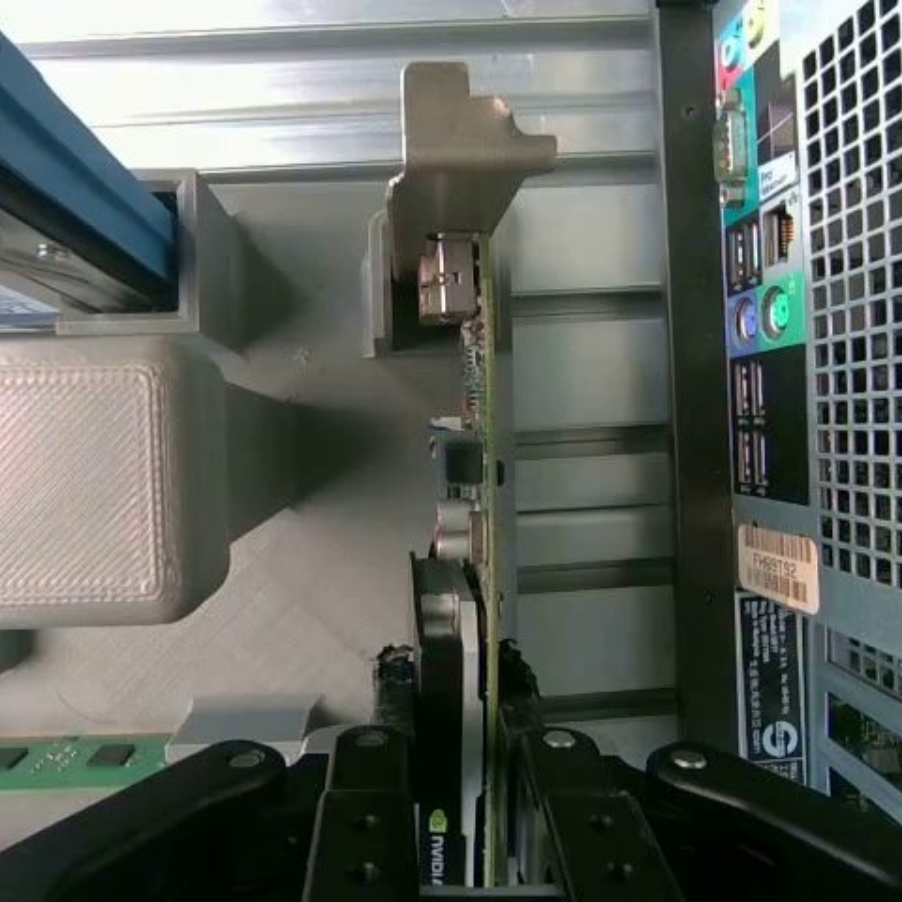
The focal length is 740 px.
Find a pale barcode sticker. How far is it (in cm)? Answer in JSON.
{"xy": [777, 562], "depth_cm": 18.0}
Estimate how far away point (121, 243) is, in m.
0.142
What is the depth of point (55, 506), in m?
0.071
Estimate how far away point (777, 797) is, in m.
0.091
